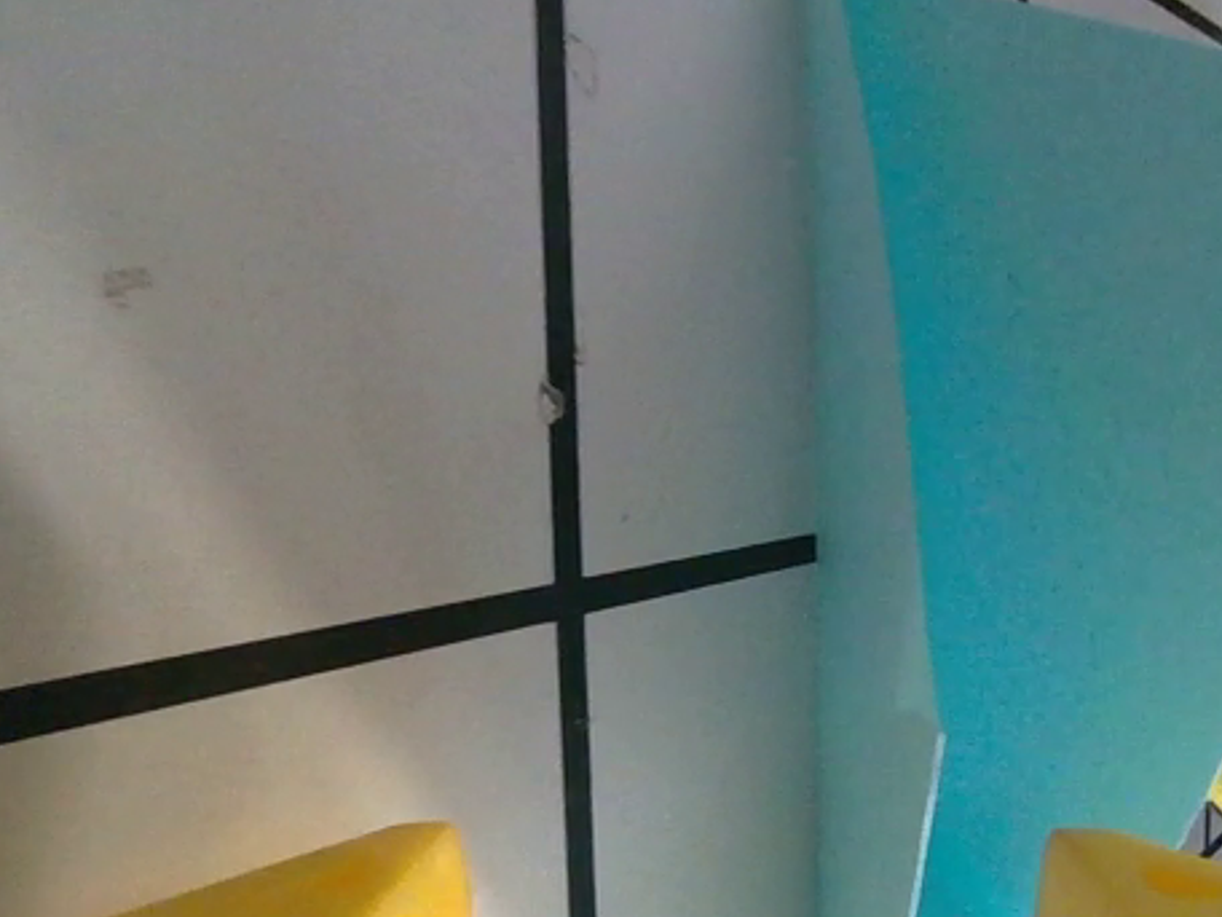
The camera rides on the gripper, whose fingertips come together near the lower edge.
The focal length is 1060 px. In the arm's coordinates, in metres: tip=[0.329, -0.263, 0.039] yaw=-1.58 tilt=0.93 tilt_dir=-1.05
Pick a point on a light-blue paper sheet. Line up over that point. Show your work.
Light-blue paper sheet: at (1148, 285)
Going straight down, the gripper lands at: (546, 806)
Error right in the image: about 0.072 m
Error up in the image: about 0.060 m
Image right, in the arm's axes = (cos(yaw), sin(yaw)) = (cos(-1.58), sin(-1.58)) = (-0.009, -1.000)
Image up, in the arm's axes = (-sin(yaw), cos(yaw)) = (1.000, -0.009)
Move = error right * image right + error up * image up = 0.072 * (-0.009, -1.000) + 0.060 * (1.000, -0.009) = (0.059, -0.073) m
Target = tip + move = (0.329, -0.263) + (0.059, -0.073) = (0.388, -0.336) m
Length of the move = sqrt(0.059^2 + (-0.073)^2) = 0.094 m
Lined up to begin with (within 0.02 m)? 0.094 >= 0.02, so no
